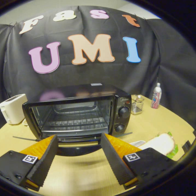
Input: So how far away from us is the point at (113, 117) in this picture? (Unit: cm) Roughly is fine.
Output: About 28 centimetres from the camera.
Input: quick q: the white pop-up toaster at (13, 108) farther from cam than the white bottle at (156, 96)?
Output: No
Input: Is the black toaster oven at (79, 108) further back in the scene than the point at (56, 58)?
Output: No
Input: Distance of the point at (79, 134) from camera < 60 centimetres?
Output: Yes
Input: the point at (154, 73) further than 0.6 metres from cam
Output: Yes
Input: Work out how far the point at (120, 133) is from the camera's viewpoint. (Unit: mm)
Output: It's about 296 millimetres away.
